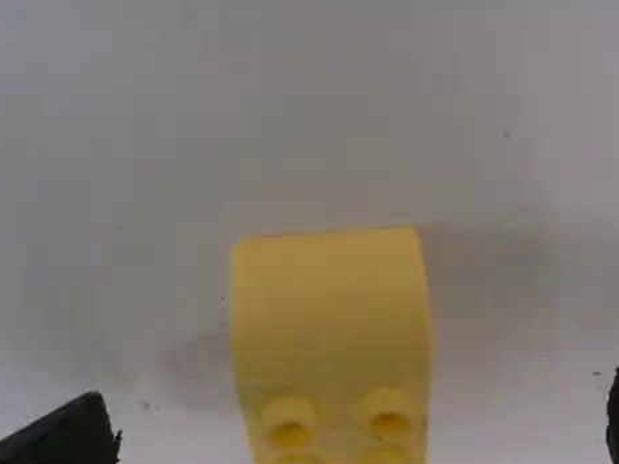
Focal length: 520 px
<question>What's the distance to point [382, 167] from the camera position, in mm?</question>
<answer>It's 86 millimetres away.</answer>
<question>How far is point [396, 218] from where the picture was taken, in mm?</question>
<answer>Roughly 91 millimetres from the viewpoint.</answer>
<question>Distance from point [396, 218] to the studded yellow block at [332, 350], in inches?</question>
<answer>My estimate is 1.0 inches.</answer>
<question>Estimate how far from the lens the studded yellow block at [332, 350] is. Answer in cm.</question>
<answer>I'd estimate 7.9 centimetres.</answer>
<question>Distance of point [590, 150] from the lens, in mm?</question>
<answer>Somewhere near 84 millimetres.</answer>
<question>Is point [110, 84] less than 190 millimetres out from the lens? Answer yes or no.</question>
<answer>Yes</answer>
